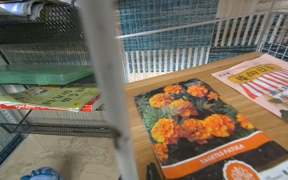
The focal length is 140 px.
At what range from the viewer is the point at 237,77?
8.52 inches

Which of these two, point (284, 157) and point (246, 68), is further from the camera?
point (246, 68)

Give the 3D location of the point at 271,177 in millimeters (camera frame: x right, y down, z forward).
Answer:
(92, 59, 104)

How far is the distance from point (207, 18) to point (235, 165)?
0.971 ft

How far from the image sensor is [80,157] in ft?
1.348

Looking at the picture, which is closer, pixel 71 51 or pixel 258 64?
pixel 258 64

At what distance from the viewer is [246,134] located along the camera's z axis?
0.133m

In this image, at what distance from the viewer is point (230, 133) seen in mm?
135

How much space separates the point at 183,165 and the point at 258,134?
0.078m

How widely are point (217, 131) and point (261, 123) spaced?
1.85 inches

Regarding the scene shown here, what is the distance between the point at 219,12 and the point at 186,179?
32.3cm

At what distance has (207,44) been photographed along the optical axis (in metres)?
0.347

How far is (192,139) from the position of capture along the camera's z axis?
5.29 inches

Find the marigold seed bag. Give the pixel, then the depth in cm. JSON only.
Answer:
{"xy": [196, 125], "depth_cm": 14.7}

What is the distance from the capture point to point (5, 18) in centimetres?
14.4

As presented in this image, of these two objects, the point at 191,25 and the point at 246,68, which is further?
the point at 191,25

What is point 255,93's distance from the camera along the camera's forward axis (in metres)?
0.185

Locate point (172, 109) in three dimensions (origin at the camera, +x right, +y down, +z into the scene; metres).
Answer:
(0.034, 0.022, 0.170)
